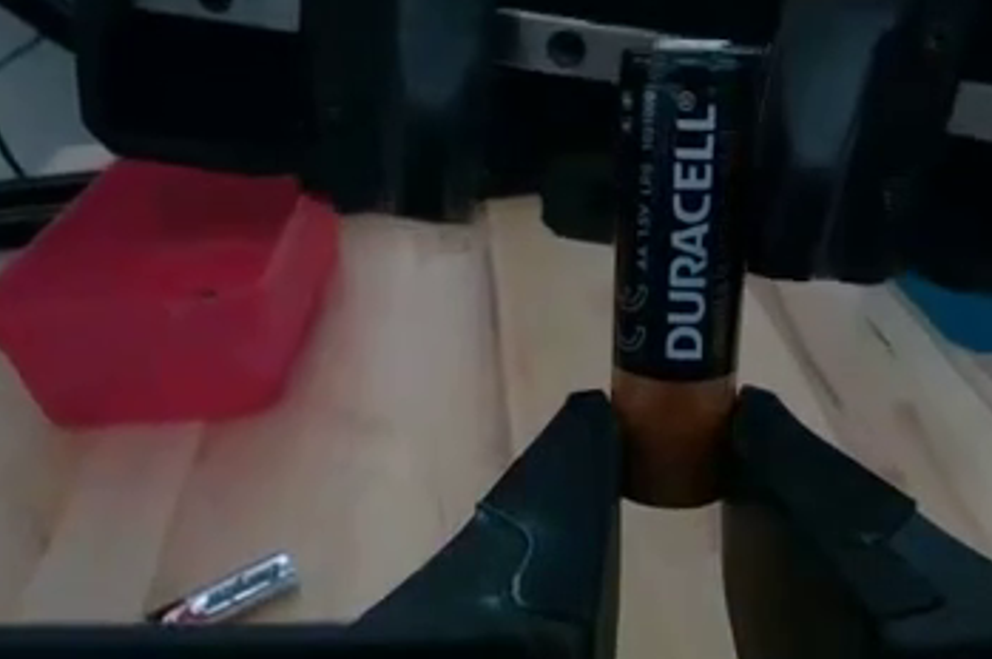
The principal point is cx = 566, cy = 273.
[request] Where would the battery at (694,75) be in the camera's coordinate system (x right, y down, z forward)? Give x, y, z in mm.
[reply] (12, -21, 95)
